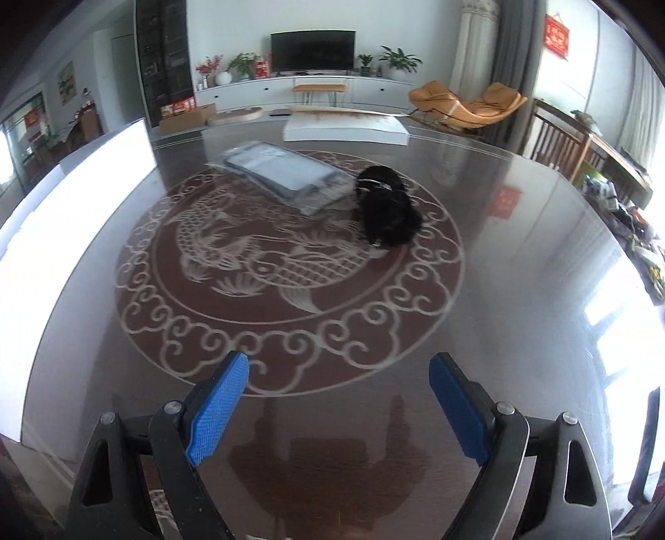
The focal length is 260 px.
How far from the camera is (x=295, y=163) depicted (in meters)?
0.292

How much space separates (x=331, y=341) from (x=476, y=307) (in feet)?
0.394

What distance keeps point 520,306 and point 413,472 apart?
167mm

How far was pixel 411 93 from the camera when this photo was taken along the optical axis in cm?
159.9

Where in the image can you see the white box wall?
[70,195]

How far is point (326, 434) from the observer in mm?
128

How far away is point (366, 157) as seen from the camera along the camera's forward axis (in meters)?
0.339

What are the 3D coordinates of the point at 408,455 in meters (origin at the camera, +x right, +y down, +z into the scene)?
(0.042, 0.099, 0.119)

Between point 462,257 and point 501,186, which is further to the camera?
point 501,186

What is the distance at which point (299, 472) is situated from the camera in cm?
11.3

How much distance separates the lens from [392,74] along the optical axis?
1984 mm

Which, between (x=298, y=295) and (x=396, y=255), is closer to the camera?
(x=298, y=295)

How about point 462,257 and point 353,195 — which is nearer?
point 462,257

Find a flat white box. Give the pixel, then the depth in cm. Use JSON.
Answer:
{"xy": [345, 126], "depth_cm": 36.7}

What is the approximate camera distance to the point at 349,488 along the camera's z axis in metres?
0.108

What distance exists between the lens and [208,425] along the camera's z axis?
7.0 cm

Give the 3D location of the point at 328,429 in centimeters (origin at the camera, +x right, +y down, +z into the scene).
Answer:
(-0.4, 8.3, 13.0)

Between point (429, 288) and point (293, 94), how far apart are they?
2.879 meters

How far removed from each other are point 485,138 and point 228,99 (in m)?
2.801
